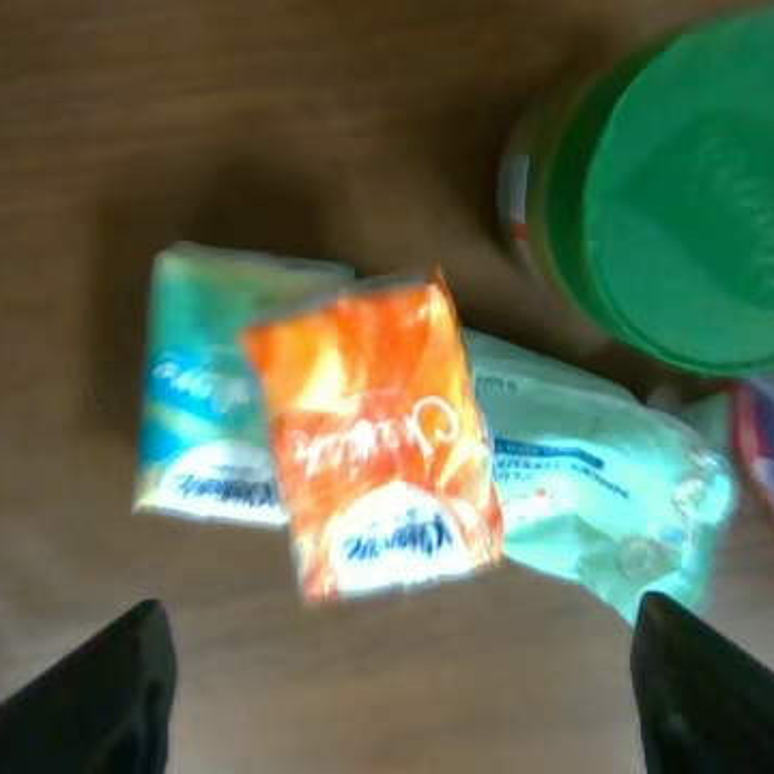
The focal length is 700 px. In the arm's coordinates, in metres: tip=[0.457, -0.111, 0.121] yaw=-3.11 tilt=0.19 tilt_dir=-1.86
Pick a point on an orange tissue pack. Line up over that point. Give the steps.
Orange tissue pack: at (360, 362)
Where the gripper would land: (385, 437)
Gap right in the image ~ -0.005 m
Gap up in the image ~ 0.018 m
Image right, in the arm's axes = (cos(yaw), sin(yaw)) = (cos(-3.11), sin(-3.11)) = (-1.000, -0.032)
Image up, in the arm's axes = (-sin(yaw), cos(yaw)) = (0.032, -1.000)
Move = gap right * image right + gap up * image up = -0.005 * (-1.000, -0.032) + 0.018 * (0.032, -1.000) = (0.006, -0.018) m
New position = tip + move = (0.457, -0.111) + (0.006, -0.018) = (0.463, -0.129) m
Distance to move = sqrt(0.006**2 + (-0.018)**2) = 0.019 m
Lined up before the move (within 0.02 m)? 0.019 < 0.02, so yes
